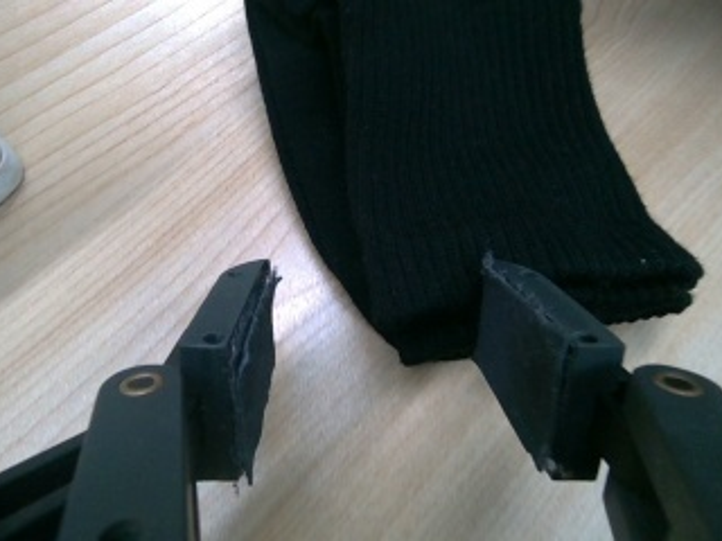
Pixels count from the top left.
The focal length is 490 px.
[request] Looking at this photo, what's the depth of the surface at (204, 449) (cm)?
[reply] 6.5
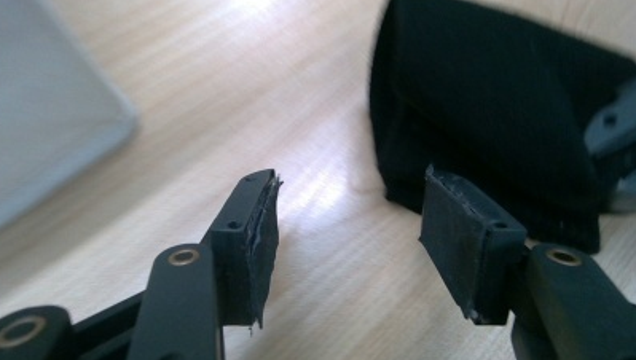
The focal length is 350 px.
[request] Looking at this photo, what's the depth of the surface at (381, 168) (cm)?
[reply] 12.4
